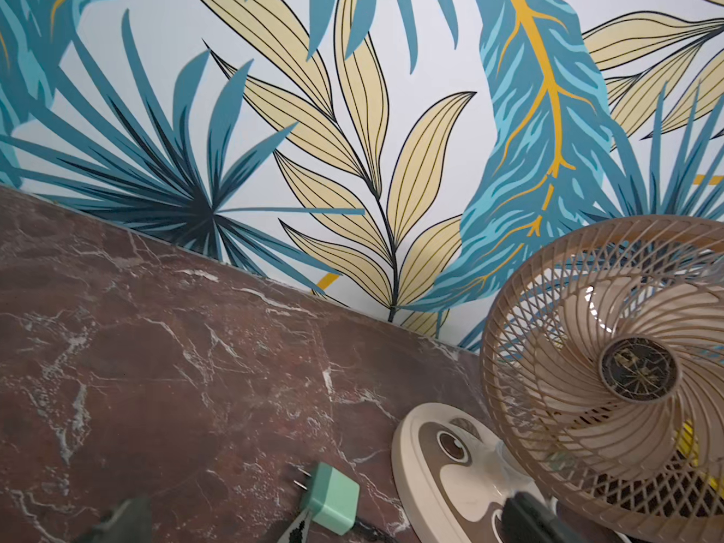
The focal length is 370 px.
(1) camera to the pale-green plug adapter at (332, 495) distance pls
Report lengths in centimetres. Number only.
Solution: 32.6
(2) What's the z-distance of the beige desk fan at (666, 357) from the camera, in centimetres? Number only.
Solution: 30.8
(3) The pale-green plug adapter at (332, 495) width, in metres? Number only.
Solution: 0.048
